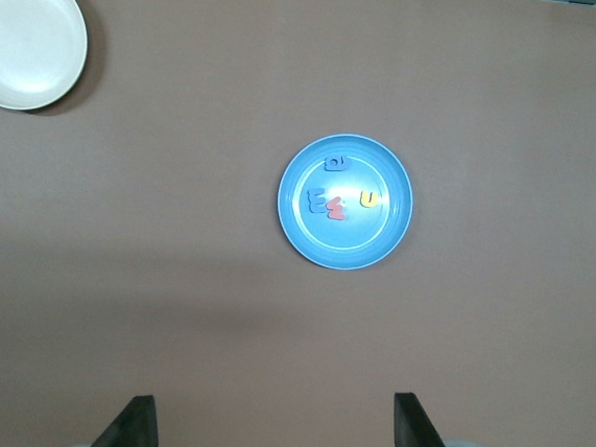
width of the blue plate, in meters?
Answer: 0.196
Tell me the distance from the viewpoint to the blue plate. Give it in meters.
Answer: 0.605
